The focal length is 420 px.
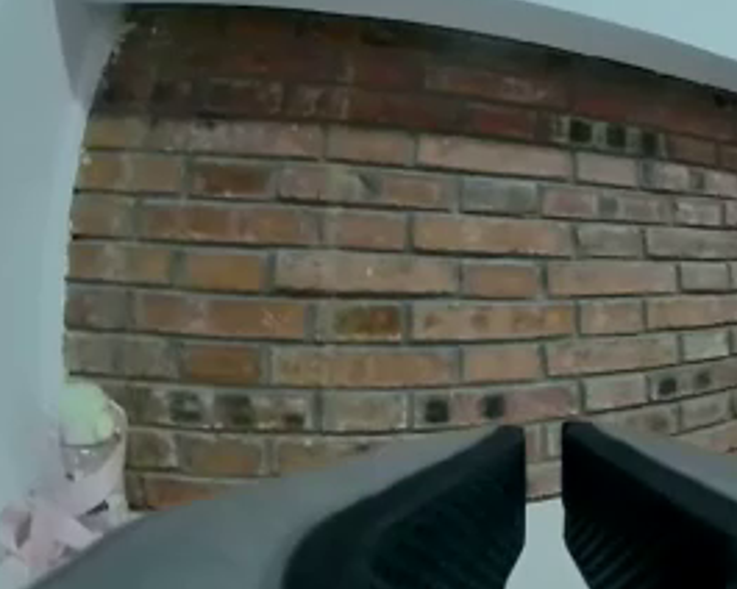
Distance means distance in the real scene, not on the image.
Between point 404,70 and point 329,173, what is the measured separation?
18.4 centimetres

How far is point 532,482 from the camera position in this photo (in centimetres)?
55.9

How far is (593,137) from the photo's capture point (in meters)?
0.556

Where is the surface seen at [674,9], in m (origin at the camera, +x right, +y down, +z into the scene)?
(0.402, -0.411, 0.397)

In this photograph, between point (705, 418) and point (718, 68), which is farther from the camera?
point (705, 418)

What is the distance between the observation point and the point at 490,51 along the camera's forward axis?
55.8cm

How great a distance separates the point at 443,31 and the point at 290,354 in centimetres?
50.4

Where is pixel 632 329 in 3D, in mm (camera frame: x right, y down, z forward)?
(390, 66, 554)

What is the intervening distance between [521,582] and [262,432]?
353 mm

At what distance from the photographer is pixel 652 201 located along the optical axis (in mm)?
552

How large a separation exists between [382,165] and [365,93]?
0.356 ft

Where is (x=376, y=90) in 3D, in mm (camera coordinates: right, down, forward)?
(-3, -283, 565)

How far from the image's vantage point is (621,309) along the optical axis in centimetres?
55.4

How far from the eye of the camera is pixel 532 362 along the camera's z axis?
559 mm

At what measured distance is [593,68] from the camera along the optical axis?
55.3cm

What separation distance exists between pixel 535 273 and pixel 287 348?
1.133 feet

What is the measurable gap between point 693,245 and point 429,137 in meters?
0.477

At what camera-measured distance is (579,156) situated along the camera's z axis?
1.827 feet

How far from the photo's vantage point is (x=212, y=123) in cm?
57.4
